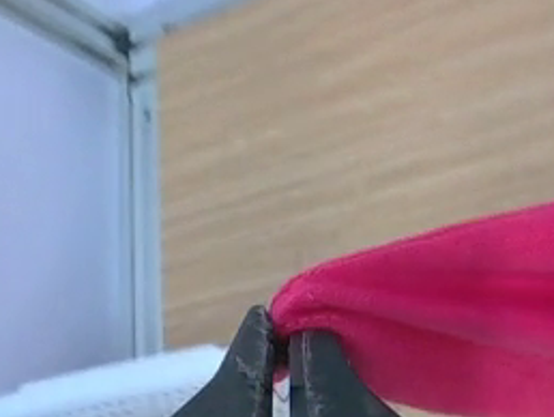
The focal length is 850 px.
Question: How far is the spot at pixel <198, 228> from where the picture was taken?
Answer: 56.6 cm.

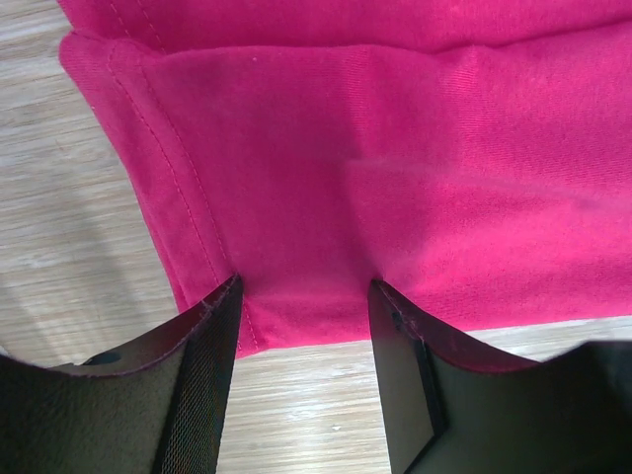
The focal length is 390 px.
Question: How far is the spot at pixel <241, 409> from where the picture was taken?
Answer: 19.0 cm.

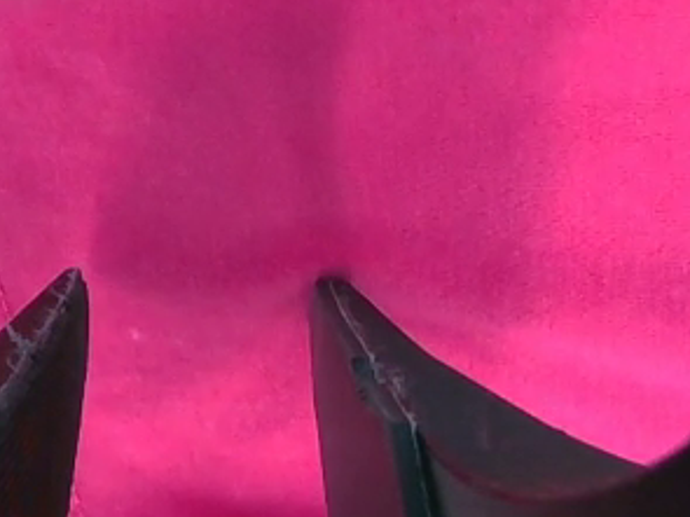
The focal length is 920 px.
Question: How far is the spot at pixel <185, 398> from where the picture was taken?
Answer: 16.4 cm.

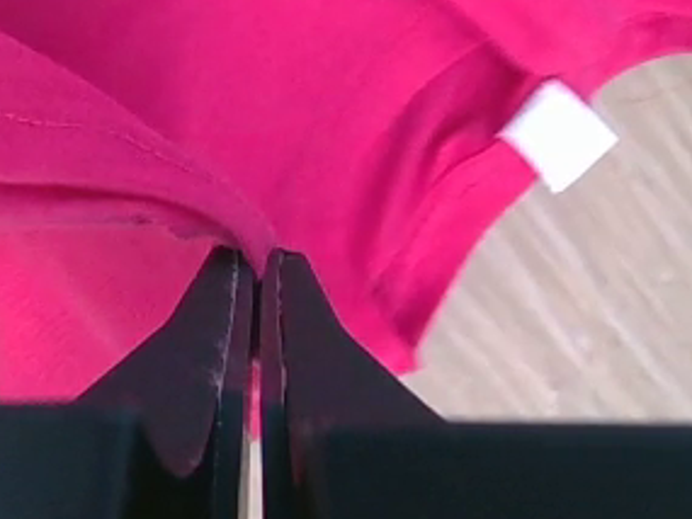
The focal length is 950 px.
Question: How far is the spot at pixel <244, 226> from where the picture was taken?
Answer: 14.1 cm.

